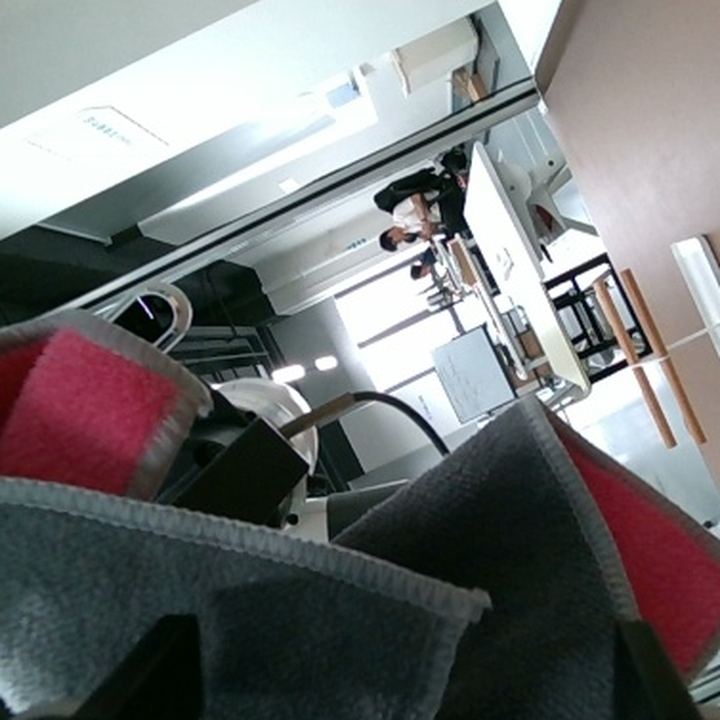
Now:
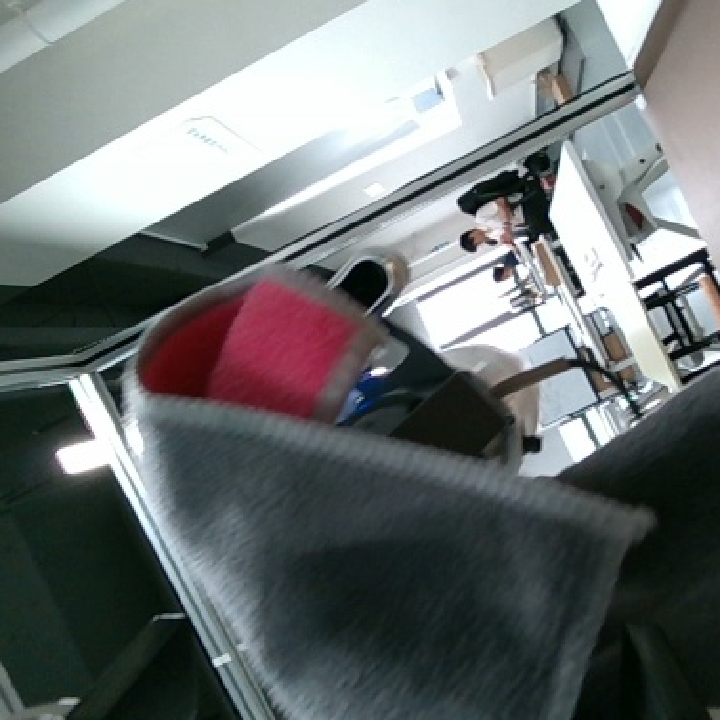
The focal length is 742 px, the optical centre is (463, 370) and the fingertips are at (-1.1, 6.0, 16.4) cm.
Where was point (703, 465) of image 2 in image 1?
[509, 504]
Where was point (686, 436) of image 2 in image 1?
[491, 476]
